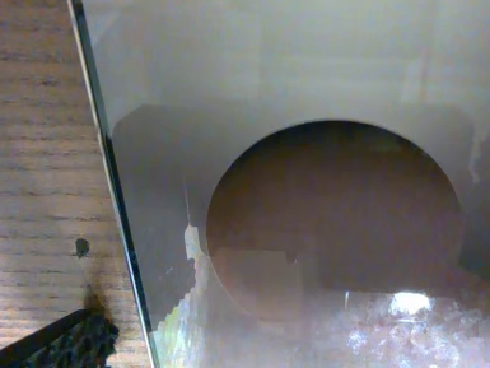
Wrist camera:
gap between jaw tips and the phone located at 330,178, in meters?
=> 0.042 m
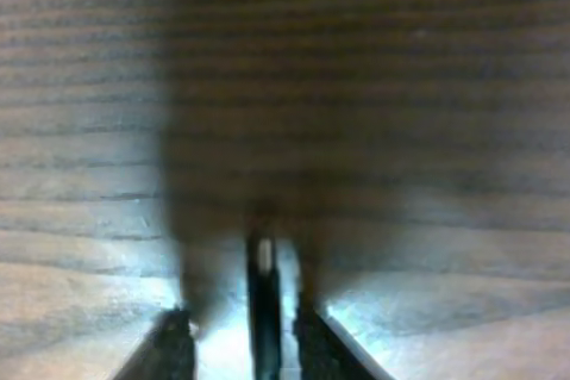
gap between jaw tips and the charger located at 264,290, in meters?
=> 0.015 m
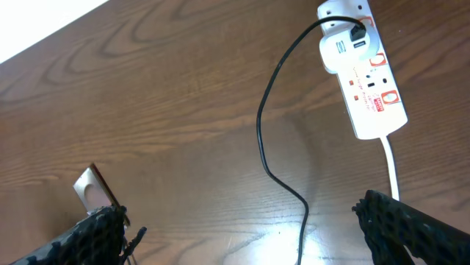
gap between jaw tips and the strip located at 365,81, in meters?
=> 0.316 m
